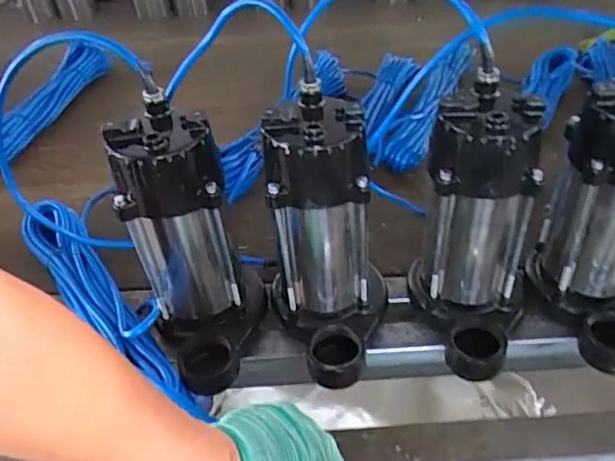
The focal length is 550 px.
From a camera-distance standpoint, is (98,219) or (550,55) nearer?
(98,219)

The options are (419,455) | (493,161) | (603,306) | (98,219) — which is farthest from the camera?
(98,219)

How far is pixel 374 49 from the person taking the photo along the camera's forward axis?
3.957 ft

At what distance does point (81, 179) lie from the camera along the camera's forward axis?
2.774ft

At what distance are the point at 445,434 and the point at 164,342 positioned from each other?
0.959 feet

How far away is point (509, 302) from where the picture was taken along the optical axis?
54.8 centimetres

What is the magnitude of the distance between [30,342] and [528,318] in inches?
18.83

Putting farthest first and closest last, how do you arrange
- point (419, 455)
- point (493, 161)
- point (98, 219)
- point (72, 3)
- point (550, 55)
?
point (72, 3) → point (550, 55) → point (98, 219) → point (419, 455) → point (493, 161)

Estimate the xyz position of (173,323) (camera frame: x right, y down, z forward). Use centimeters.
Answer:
(-13.6, 9.5, 56.5)

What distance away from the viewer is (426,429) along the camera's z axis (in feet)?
1.64

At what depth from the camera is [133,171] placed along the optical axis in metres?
0.45

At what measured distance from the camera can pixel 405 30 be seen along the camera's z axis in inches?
45.83

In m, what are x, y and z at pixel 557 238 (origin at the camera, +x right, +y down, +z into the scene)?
(0.258, 0.009, 0.562)

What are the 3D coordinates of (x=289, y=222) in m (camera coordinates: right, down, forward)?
(-0.016, -0.007, 0.490)

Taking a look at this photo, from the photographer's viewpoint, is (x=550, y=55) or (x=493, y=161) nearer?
(x=493, y=161)

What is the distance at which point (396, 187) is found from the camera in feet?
2.56

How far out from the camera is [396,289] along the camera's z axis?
62.5 cm

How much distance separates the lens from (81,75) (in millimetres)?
1047

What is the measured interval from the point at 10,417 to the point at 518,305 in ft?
1.49

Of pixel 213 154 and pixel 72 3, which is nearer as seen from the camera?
pixel 213 154

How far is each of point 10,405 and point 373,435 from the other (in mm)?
320

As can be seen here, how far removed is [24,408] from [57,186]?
64.1 centimetres

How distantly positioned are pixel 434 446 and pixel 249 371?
0.20m
